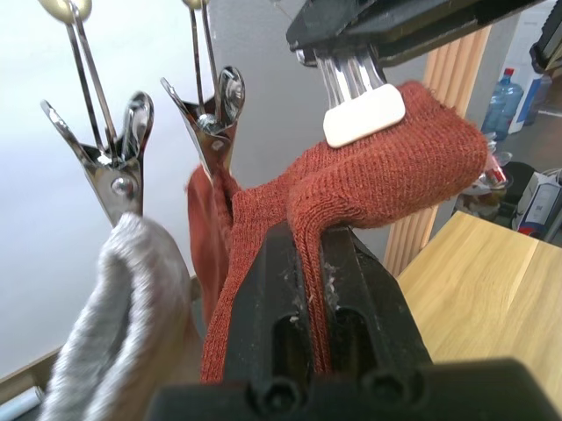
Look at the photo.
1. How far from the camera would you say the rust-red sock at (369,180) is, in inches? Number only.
3.1
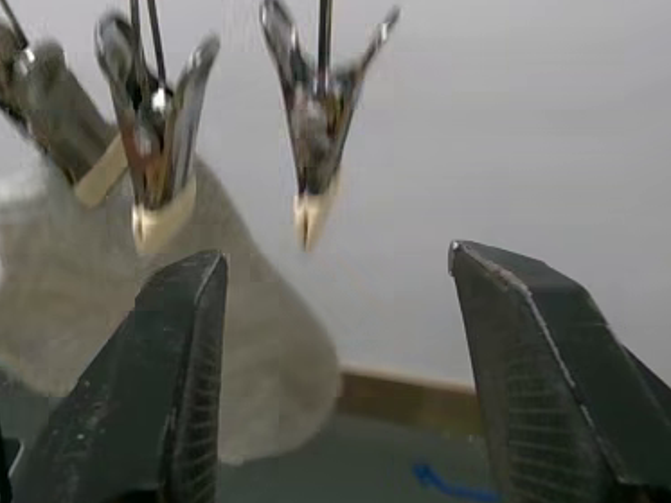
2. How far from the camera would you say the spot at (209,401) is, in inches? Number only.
3.2
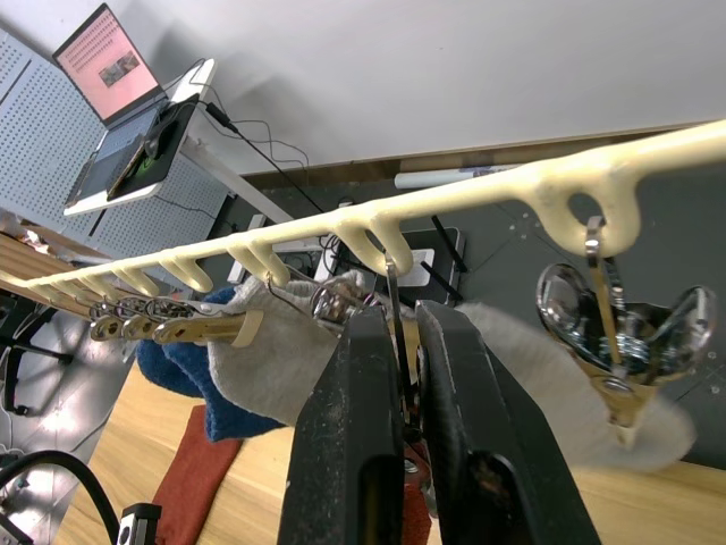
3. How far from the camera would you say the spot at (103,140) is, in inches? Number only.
51.7
